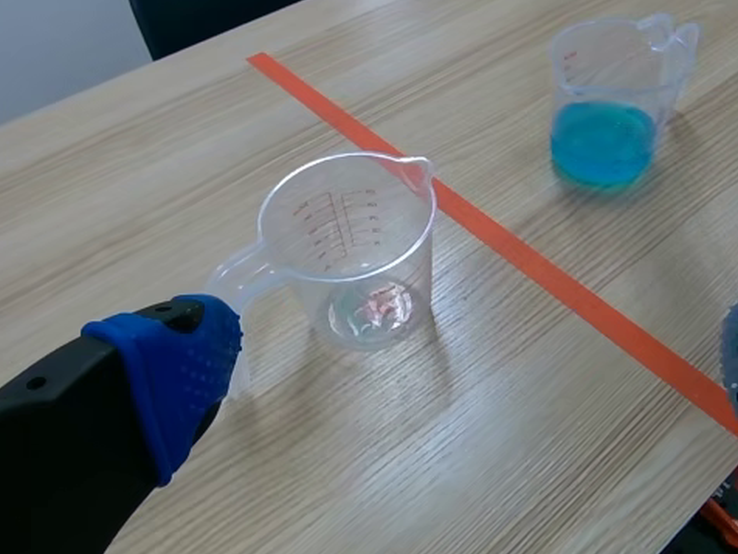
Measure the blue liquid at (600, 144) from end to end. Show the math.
Physical size ≈ 6.9 cm
Edges: (551, 144), (653, 144)
Size in pixels = 653 - 551 = 102 px
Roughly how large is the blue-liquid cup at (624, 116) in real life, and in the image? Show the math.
Physical size ≈ 11.4 cm
Edges: (624, 19), (624, 183)
Size in pixels = 183 - 19 = 164 px
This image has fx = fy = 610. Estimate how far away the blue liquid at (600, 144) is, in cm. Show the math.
Distance = focal length × physical size / size in pixels = 610 × 6.9 / 102 = 41.3 cm
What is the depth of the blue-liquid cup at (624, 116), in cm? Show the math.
Distance = focal length × physical size / size in pixels = 610 × 11.4 / 164 = 42.4 cm
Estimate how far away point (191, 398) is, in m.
0.098
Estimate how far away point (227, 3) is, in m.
0.674
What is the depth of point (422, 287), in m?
0.344
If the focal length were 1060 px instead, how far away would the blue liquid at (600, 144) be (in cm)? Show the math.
Distance = focal length × physical size / size in pixels = 1060 × 6.9 / 102 = 71.7 cm
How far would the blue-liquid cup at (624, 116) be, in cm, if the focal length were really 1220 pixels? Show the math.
Distance = focal length × physical size / size in pixels = 1220 × 11.4 / 164 = 84.8 cm
